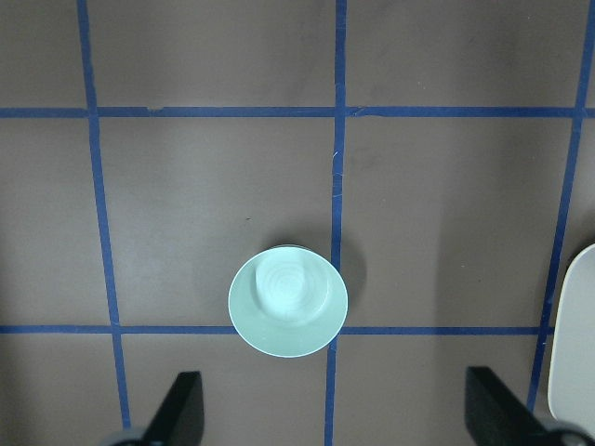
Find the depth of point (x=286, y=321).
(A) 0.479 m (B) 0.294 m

(A)

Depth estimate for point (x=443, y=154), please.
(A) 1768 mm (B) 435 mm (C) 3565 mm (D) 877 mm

(B)

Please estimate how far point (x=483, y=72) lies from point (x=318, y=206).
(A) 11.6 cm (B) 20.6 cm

(B)

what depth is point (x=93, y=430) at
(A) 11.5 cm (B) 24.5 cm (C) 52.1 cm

(C)

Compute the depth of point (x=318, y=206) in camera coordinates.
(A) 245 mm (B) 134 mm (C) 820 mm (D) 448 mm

(D)

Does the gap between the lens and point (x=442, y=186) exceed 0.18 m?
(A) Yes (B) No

(A)

